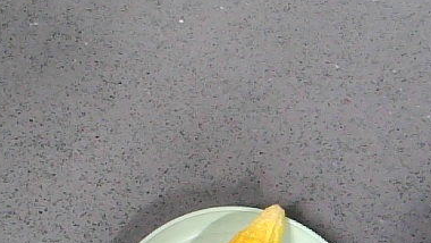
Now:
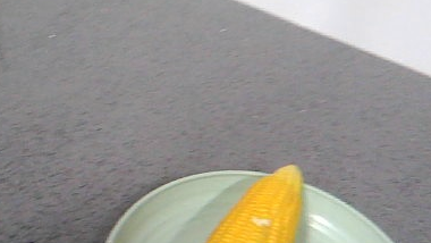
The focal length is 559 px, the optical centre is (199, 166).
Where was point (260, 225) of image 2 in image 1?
out of view
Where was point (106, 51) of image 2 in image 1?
[103, 15]
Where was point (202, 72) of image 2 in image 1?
[207, 35]
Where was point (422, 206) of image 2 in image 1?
[419, 213]
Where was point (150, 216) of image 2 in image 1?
out of view
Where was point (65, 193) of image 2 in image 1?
[65, 226]
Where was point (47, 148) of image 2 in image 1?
[47, 168]
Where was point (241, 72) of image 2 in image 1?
[249, 29]
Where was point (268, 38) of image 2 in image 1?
out of view
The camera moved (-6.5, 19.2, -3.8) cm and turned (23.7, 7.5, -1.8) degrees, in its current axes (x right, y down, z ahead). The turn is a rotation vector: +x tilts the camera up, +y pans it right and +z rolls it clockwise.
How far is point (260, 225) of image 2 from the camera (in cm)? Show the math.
Match in image 1: out of view, so can't triangulate
Depth by eye ≈ 33.3 cm
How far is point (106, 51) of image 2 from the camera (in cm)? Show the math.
Match in image 1: (103, 15)
Lens distortion: small
Without the rotation = (103, 15) rotated by (-23.7, -7.5, 1.8) degrees = (29, 246)
Parallax in y = 246 - 51 = 195 px
Pixels from centre = 246 - 166 = 80 px
Depth = (focal length * move down - pixels from centre * move ahead) / parallax = (559 * 19.2 - 80 * (-3.8)) / 195 = (10732.8 - (-304)) / 195 = 11036.8 / 195 = 56.6 cm
